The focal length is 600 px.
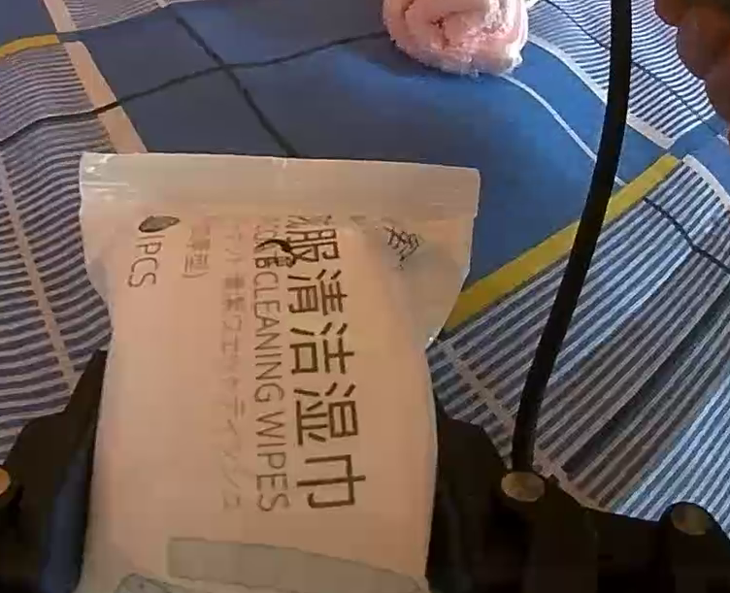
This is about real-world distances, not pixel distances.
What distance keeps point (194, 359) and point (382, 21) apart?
17.7cm

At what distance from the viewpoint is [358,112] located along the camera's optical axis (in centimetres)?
18.4

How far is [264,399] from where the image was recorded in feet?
0.293

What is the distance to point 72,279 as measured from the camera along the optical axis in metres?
0.131

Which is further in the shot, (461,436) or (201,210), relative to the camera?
(201,210)

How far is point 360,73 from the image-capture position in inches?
7.73

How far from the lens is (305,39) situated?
203 mm

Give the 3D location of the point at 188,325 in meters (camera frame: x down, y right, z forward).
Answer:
(0.005, -0.029, 0.097)

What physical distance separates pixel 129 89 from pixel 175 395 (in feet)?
0.409

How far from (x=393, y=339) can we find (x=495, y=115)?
124 mm

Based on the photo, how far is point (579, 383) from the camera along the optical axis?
139mm

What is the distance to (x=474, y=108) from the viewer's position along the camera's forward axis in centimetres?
19.6

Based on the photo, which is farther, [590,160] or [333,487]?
[590,160]

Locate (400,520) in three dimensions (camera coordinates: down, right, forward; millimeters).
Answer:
(32, 6, 82)

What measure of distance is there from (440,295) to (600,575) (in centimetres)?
6.0

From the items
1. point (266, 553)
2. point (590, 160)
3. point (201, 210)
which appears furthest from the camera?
point (590, 160)

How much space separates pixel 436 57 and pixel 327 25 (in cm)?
4.6

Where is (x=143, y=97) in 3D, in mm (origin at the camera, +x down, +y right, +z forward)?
(-62, -69, 170)

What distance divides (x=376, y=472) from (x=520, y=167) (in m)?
0.125

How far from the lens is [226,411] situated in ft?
0.289

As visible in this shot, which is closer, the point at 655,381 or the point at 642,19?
the point at 655,381

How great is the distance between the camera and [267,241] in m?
0.110

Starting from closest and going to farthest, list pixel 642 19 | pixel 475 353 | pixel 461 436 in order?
pixel 461 436 → pixel 475 353 → pixel 642 19
